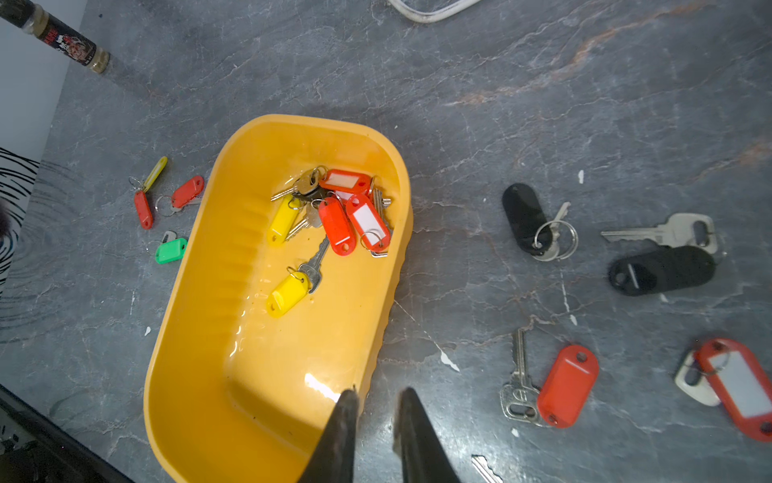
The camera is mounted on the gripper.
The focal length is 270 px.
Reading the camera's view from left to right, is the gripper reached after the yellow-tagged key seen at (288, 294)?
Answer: yes
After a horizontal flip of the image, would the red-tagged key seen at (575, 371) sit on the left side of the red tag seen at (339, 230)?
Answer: yes
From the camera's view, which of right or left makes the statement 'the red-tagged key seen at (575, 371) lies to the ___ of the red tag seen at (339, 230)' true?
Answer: right
